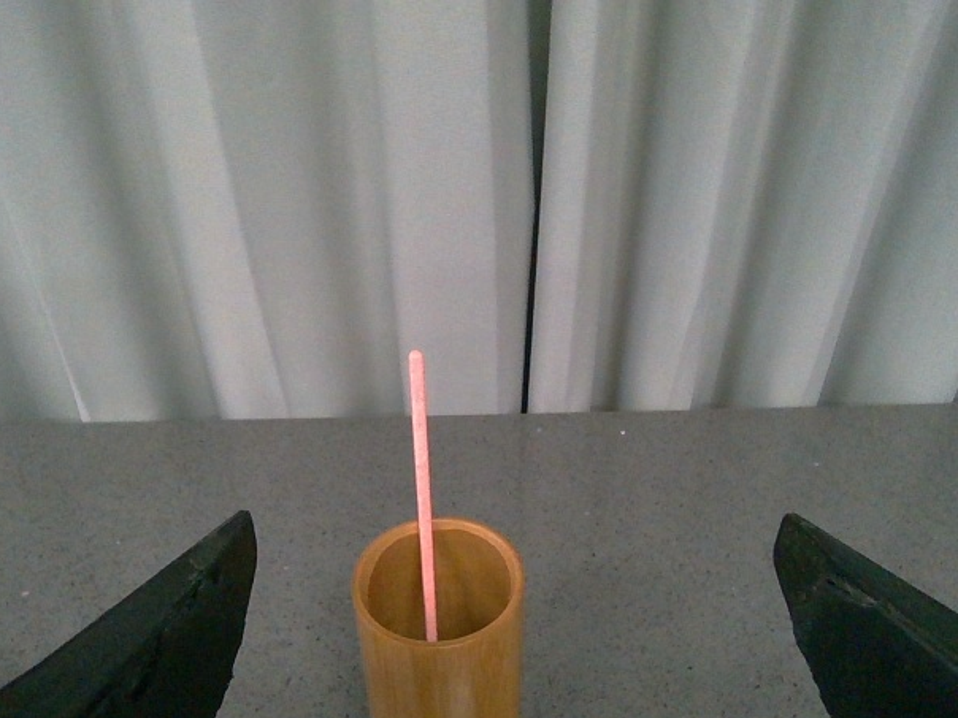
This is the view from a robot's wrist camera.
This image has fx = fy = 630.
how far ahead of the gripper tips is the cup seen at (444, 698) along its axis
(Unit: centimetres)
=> About 9.4 cm
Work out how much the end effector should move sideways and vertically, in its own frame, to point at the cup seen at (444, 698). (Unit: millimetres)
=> Left by 11 mm, down by 185 mm
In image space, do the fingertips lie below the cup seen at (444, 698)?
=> No
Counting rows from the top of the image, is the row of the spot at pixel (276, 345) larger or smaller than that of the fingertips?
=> Smaller
